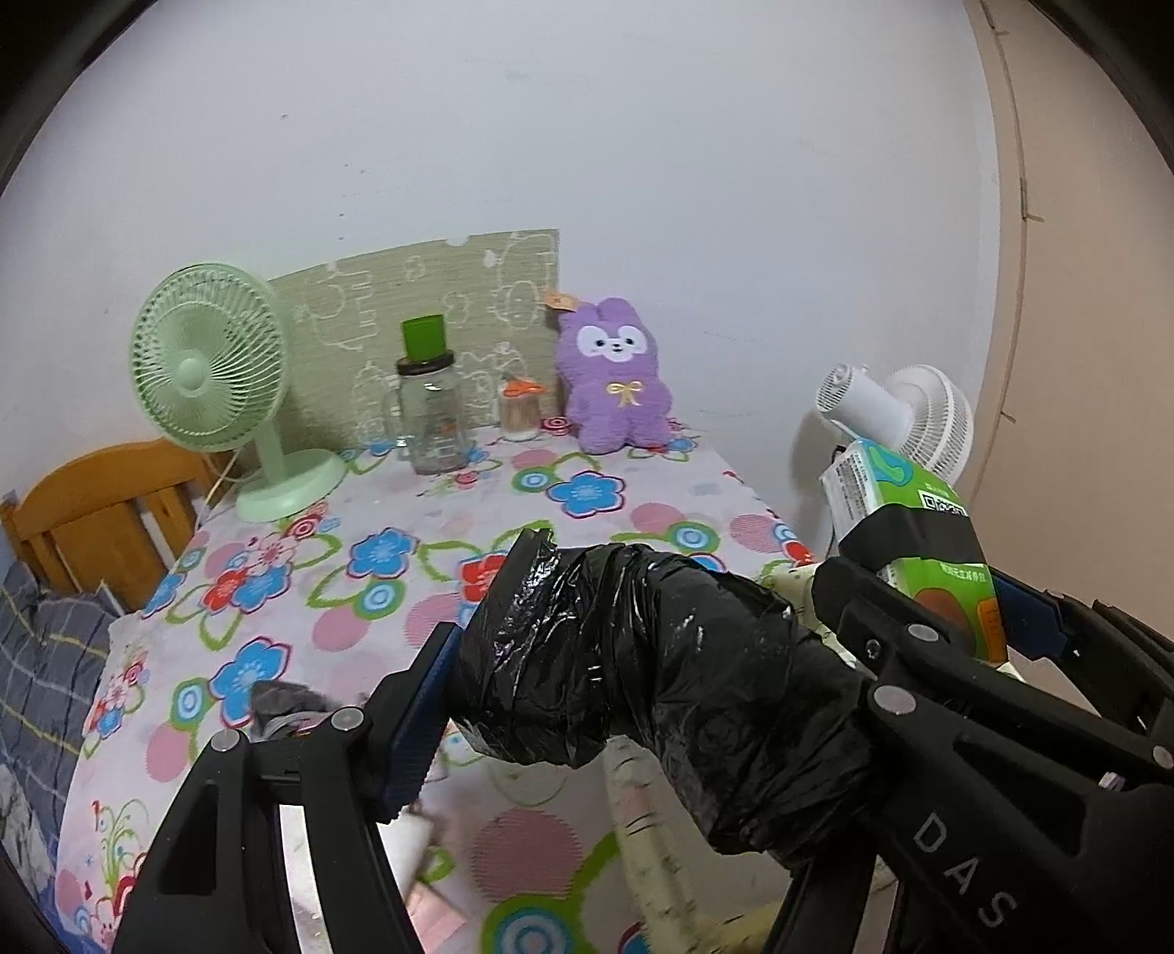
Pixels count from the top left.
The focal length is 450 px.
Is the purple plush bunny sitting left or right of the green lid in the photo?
Right
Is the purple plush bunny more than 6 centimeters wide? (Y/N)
Y
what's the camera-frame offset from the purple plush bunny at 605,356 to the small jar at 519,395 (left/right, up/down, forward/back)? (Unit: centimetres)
10.7 centimeters left, 4.9 centimeters down and 0.6 centimeters forward
